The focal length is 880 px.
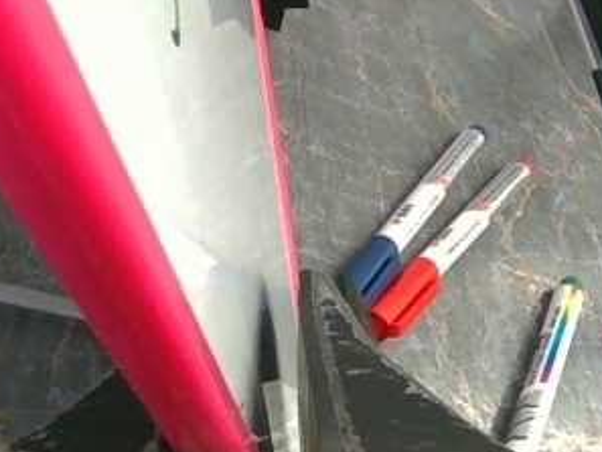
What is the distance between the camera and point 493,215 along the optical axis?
351mm

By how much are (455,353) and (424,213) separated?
0.05 m

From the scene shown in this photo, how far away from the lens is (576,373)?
1.056ft

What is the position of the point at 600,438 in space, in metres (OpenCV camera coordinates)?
(0.102, 0.073, 0.307)

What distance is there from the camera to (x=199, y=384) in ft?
0.24

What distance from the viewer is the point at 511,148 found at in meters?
0.39

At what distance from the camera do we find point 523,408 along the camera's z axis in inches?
11.24

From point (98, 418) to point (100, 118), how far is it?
0.142 feet

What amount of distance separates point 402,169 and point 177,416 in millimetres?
265

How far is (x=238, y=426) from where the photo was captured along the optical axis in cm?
8.8

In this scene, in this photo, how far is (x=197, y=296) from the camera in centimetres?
8.4

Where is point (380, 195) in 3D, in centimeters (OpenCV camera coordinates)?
(2.8, -1.1, 31.8)

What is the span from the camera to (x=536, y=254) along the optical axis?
351mm

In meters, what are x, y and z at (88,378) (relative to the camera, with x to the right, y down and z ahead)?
(-0.052, 0.037, 0.213)

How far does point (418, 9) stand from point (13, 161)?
38.7cm

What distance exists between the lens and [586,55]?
496mm

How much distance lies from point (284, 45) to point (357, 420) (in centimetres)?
26.5
